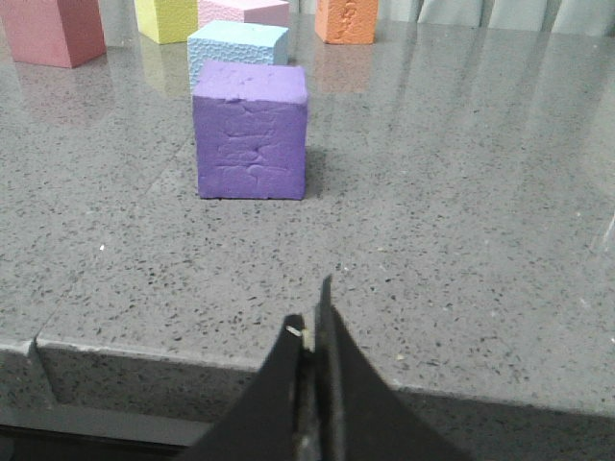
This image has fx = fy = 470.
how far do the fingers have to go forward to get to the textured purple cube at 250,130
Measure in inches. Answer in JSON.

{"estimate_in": 5.8}

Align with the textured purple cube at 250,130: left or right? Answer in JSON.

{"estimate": "left"}

